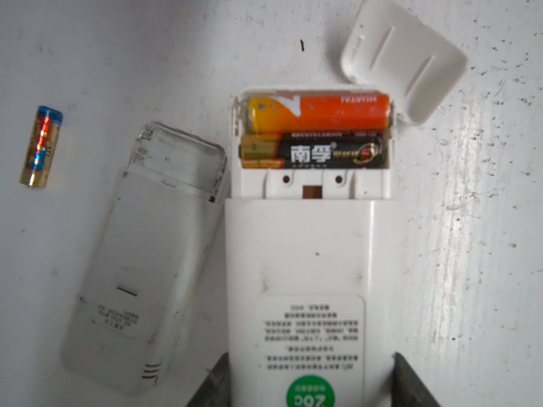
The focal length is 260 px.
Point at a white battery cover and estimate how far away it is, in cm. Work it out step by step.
Location: (404, 63)
Edge pixels: (354, 25), (446, 96)
Span in the image = √((446 - 354)² + (96 - 25)²) = 116 px
Actual span ≈ 6.2 cm
Distance from the camera = focal length · actual span / span in the image = 260 · 6.2 / 116 = 13.9 cm
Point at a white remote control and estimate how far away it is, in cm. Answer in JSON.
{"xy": [302, 250], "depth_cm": 7.7}
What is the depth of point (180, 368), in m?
0.148
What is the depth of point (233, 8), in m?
0.151
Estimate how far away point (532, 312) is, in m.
0.140
